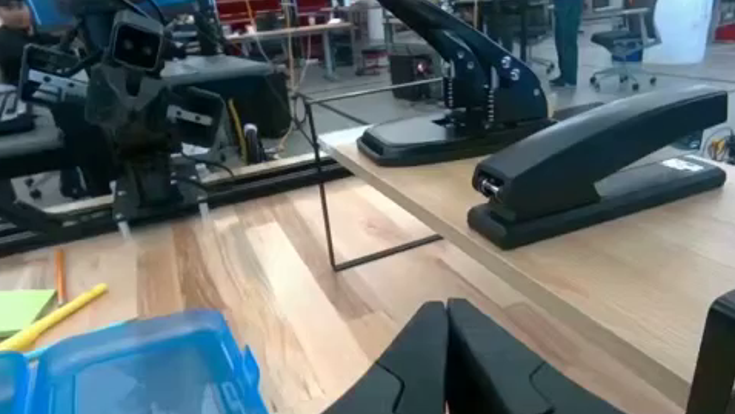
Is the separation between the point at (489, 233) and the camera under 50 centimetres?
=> Yes.
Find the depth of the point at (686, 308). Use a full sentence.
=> Relative to the camera, the point at (686, 308) sits at a depth of 18.1 centimetres.
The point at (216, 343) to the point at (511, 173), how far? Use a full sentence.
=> Measured point to point, the point at (216, 343) and the point at (511, 173) are 31.4 centimetres apart.
